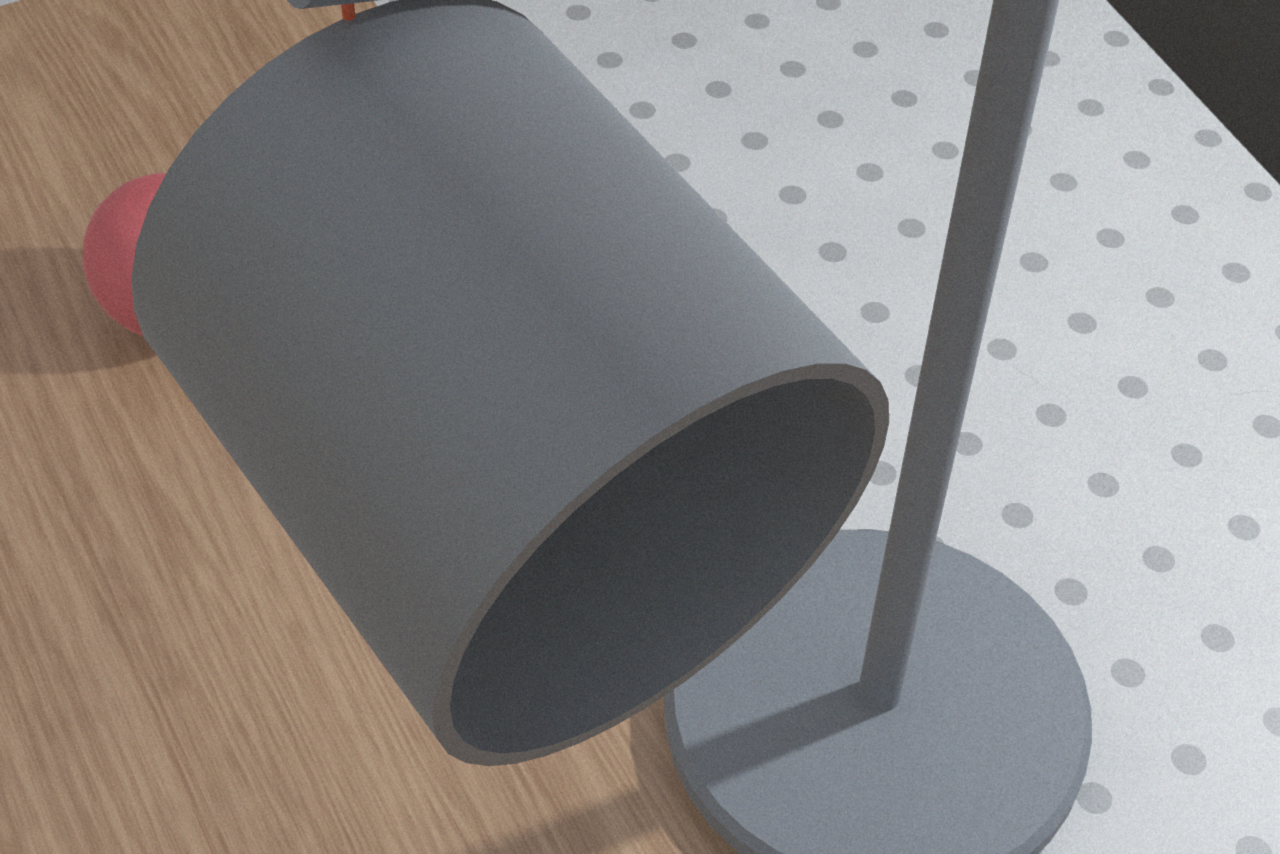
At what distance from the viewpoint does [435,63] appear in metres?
0.295

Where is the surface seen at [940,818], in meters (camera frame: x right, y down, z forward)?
(0.095, 0.123, 0.607)

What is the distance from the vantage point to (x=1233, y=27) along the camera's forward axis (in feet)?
3.256

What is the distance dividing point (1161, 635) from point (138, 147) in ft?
1.526

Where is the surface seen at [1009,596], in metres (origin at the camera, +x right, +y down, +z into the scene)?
(0.127, 0.058, 0.663)

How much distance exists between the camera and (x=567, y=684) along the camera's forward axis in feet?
1.071

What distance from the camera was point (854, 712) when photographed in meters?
0.632

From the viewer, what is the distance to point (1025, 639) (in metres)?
0.651

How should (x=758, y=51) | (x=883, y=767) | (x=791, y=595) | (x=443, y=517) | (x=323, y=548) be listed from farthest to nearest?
(x=758, y=51), (x=791, y=595), (x=883, y=767), (x=323, y=548), (x=443, y=517)

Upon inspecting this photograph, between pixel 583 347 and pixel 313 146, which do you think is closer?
pixel 583 347

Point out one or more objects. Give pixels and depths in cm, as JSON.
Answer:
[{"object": "mug", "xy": [497, 370], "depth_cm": 26.6}]

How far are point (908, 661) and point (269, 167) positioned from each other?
0.402 meters

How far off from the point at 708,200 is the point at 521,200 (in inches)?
21.04

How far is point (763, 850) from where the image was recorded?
0.601m

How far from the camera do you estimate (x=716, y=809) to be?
609 mm

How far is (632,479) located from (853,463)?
48 mm

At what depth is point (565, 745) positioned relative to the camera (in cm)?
31.9

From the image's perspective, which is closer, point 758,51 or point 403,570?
point 403,570
